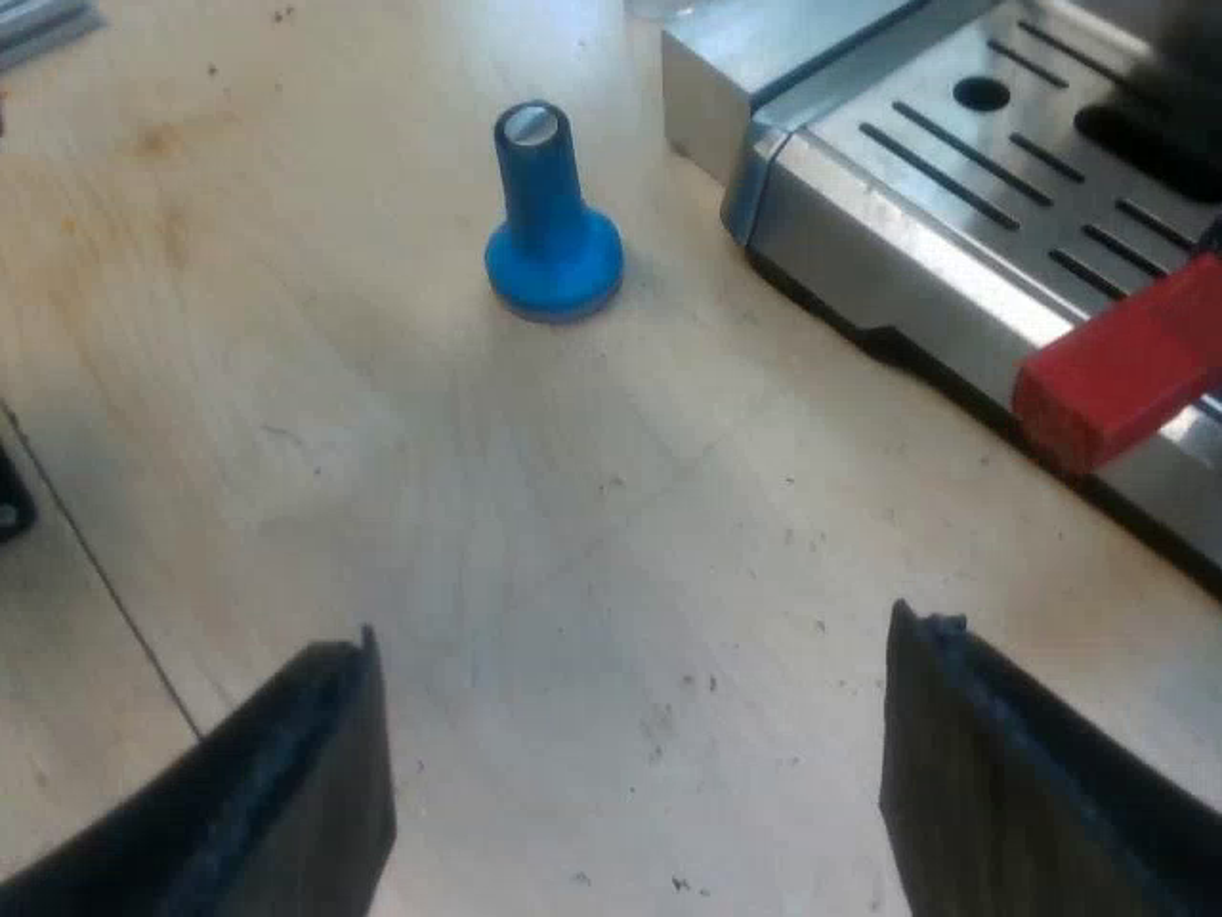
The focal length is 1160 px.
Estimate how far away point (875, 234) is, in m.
0.368
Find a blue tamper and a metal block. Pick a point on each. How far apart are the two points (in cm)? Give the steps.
Blue tamper: pixel (550, 222), depth ~ 39.8 cm
Metal block: pixel (764, 75), depth ~ 42.0 cm
Offset in the image plane ~ 9.5 cm
Depth offset = 42.0 - 39.8 = 2.2 cm
Straight-line distance = sqrt(offset in the image plane**2 + depth offset**2) = sqrt(9.5**2 + 2.2**2) = 9.8 cm
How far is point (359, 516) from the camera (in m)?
0.384
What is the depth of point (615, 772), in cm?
32.6
